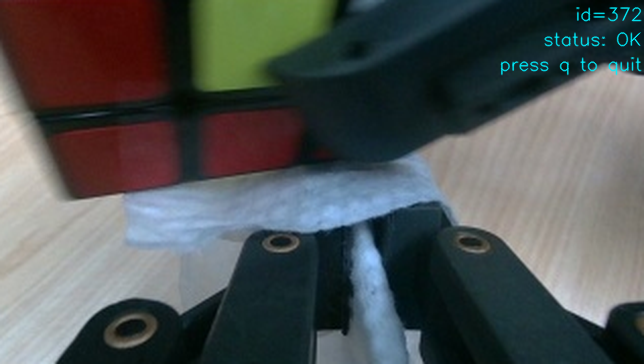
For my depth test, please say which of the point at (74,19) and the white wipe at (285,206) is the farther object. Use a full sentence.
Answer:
Comparing the white wipe at (285,206) and the point at (74,19), the more distant object is the white wipe at (285,206).
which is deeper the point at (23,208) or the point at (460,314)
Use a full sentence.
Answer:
Between the point at (23,208) and the point at (460,314), the one lying at greater depth is the point at (23,208).
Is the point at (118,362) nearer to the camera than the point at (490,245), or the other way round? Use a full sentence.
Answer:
Out of the point at (490,245) and the point at (118,362), closest to the camera is the point at (118,362).
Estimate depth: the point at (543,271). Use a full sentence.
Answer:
Measured from the camera, the point at (543,271) is 18.5 cm away.
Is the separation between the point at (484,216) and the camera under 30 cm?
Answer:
Yes
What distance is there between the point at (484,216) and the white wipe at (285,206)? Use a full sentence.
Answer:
The segment joining the point at (484,216) and the white wipe at (285,206) has a length of 12.4 cm.
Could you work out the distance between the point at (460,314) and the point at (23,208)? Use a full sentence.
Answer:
The point at (460,314) and the point at (23,208) are 17.1 cm apart.
